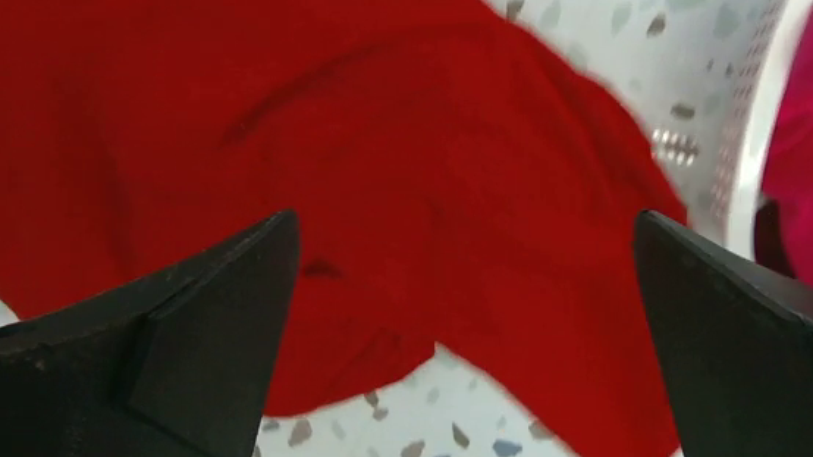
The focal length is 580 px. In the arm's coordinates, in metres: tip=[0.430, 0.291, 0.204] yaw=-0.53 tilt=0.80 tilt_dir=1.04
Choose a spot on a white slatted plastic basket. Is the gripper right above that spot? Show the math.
White slatted plastic basket: at (762, 72)
Where the gripper would land: (467, 163)
Error right in the picture ≈ 0.129 m
Error up in the picture ≈ 0.048 m
Picture right, in the arm's axes = (cos(yaw), sin(yaw)) = (cos(-0.53), sin(-0.53)) = (0.863, -0.506)
Picture up, in the arm's axes = (-sin(yaw), cos(yaw)) = (0.506, 0.863)
Move = error right × picture right + error up × picture up = 0.129 × (0.863, -0.506) + 0.048 × (0.506, 0.863) = (0.136, -0.024) m
New position = tip + move = (0.430, 0.291) + (0.136, -0.024) = (0.566, 0.267) m
Length of the move = √(0.136² + (-0.024)²) = 0.138 m
Lined up (within 0.02 m)? 0.138 ≥ 0.02, so no
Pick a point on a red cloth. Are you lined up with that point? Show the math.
Red cloth: at (234, 40)
Where the gripper would land: (467, 163)
Error right in the picture ≈ -0.130 m
Error up in the picture ≈ 0.068 m
Picture right, in the arm's axes = (cos(yaw), sin(yaw)) = (cos(-0.53), sin(-0.53)) = (0.863, -0.506)
Picture up, in the arm's axes = (-sin(yaw), cos(yaw)) = (0.506, 0.863)
Move = error right × picture right + error up × picture up = -0.130 × (0.863, -0.506) + 0.068 × (0.506, 0.863) = (-0.078, 0.124) m
New position = tip + move = (0.430, 0.291) + (-0.078, 0.124) = (0.352, 0.415) m
Length of the move = √((-0.078)² + 0.124²) = 0.146 m
Lined up (within 0.02 m)? 0.146 ≥ 0.02, so no
